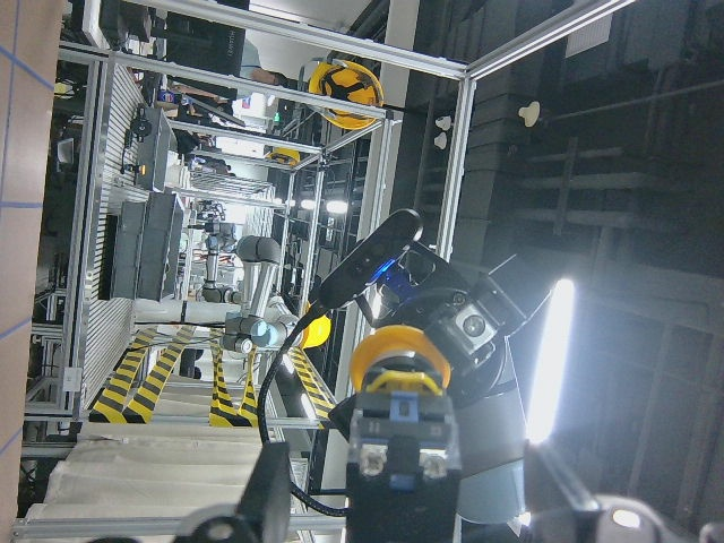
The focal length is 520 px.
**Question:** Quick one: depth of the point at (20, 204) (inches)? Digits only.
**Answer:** 38.0

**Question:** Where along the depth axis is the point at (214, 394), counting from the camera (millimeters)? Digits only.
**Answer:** 2064

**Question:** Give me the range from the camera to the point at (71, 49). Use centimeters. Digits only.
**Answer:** 156.9

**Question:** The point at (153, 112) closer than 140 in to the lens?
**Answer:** Yes.

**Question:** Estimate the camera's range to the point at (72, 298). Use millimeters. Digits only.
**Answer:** 1642

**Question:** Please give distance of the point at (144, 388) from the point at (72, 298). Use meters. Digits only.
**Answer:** 0.553

